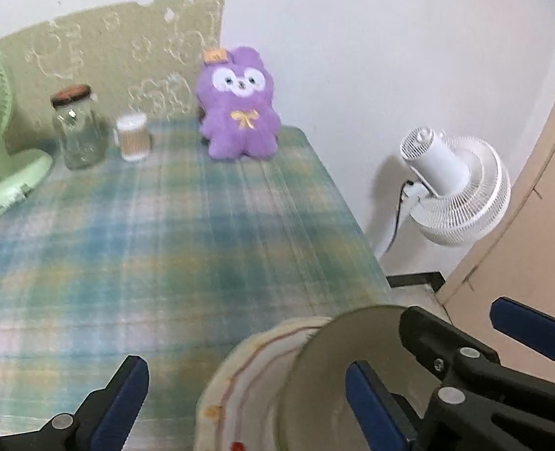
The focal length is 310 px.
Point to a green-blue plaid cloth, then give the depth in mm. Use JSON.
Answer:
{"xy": [123, 250], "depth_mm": 335}

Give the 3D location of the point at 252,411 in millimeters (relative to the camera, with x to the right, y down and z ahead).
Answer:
(-16, 132, 188)

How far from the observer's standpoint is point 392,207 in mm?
924

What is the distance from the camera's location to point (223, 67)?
47.4 cm

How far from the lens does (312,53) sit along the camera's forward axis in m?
0.549

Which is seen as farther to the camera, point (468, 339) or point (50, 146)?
point (50, 146)

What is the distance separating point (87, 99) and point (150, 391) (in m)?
0.448

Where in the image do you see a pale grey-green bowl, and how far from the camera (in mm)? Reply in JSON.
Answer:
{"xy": [320, 428], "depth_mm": 122}

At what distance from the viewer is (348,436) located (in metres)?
0.123

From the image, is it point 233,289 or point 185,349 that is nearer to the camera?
point 185,349

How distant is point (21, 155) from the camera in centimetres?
44.4

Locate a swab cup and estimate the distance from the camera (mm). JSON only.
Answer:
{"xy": [133, 136], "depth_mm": 447}

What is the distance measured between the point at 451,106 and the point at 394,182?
0.292m

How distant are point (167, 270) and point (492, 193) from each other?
2.054ft

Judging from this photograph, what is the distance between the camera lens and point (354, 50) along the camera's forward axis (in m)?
0.557

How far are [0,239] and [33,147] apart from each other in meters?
0.289

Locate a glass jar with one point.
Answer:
(78,131)

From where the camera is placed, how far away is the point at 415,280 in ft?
4.296

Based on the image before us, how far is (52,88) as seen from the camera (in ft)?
1.449

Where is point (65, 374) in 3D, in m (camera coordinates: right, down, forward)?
(-0.202, 0.135, 0.212)

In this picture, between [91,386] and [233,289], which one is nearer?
[91,386]

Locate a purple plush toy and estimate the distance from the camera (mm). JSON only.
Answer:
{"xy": [236, 107], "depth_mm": 472}
